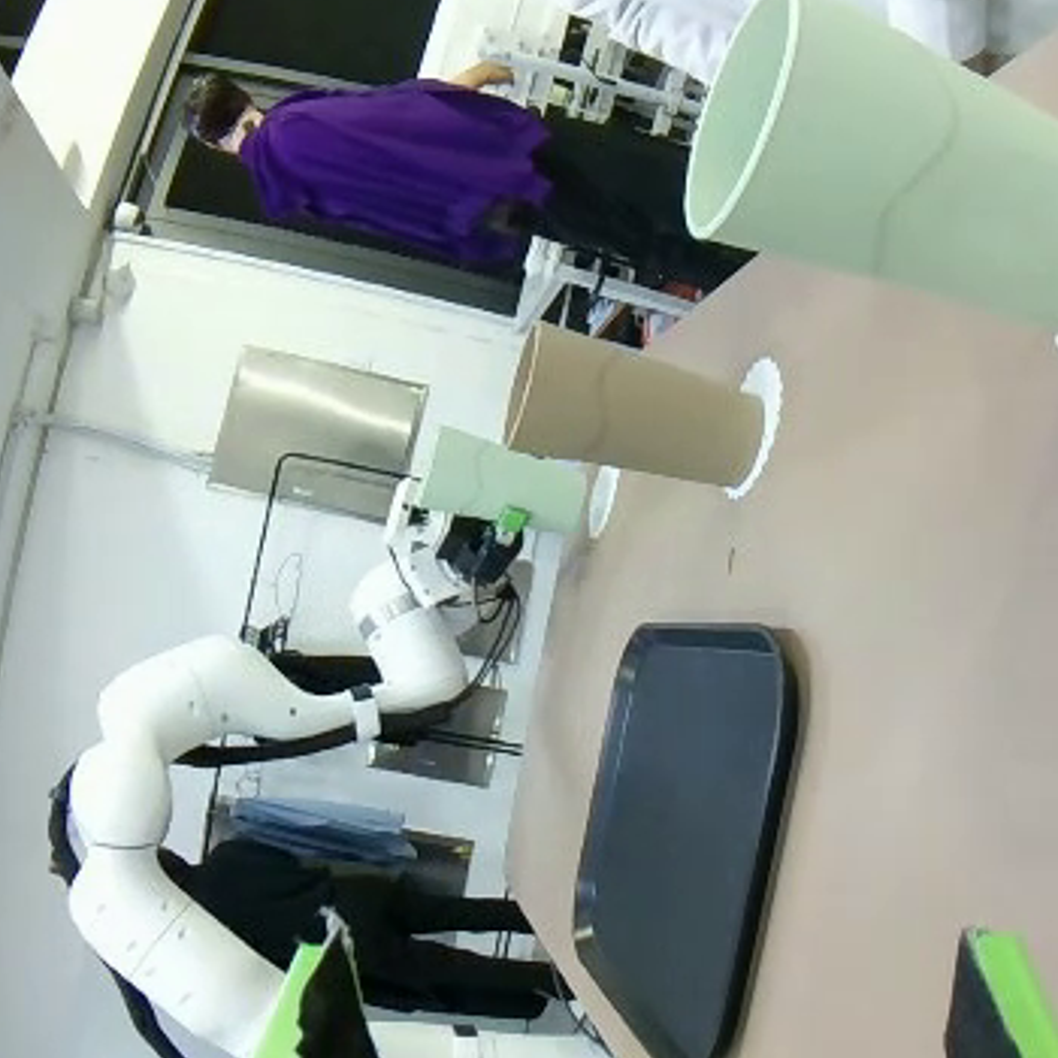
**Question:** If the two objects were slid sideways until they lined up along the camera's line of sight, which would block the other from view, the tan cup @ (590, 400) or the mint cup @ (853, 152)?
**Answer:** the mint cup

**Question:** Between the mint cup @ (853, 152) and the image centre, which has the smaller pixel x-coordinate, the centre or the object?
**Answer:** the centre

